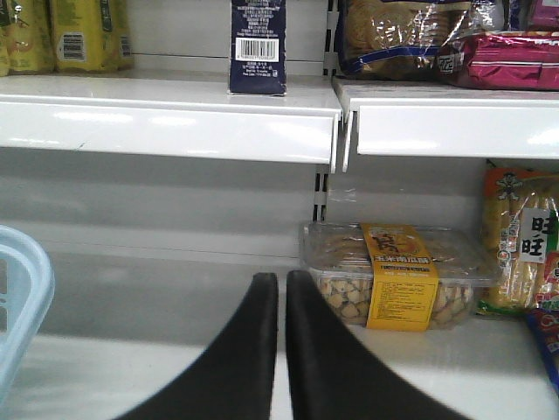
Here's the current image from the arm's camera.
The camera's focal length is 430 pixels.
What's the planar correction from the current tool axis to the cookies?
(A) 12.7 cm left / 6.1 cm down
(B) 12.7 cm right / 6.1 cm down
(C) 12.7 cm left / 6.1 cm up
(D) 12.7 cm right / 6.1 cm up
D
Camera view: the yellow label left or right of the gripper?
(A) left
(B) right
B
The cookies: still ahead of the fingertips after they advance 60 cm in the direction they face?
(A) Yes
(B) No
B
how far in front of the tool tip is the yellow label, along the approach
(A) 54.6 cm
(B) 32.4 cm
B
